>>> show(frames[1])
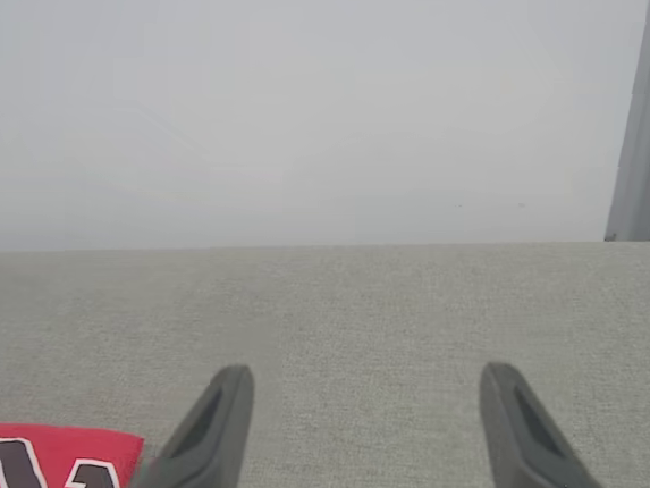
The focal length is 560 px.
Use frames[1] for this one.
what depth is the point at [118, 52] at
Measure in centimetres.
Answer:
58.9
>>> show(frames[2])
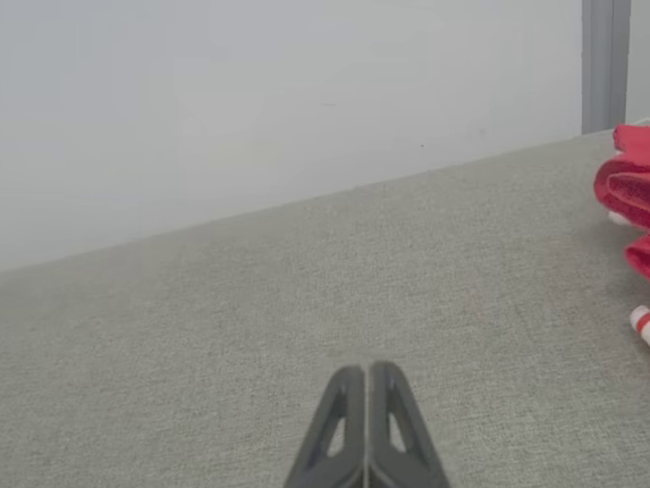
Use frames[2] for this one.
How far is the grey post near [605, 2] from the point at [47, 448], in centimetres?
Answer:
63.9
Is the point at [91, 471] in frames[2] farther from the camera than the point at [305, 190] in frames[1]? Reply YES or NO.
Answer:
NO
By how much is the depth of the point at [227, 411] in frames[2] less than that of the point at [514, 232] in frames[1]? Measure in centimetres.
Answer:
37.9
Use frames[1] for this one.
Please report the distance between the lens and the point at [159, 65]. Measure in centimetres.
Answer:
59.1
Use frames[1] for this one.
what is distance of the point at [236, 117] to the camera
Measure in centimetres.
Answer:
61.0
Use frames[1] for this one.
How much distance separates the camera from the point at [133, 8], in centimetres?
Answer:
56.6
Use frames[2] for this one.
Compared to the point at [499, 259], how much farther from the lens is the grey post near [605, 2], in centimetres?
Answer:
28.1
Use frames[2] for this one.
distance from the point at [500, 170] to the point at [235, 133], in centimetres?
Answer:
30.2
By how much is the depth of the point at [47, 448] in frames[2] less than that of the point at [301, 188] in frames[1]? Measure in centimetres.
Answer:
36.9
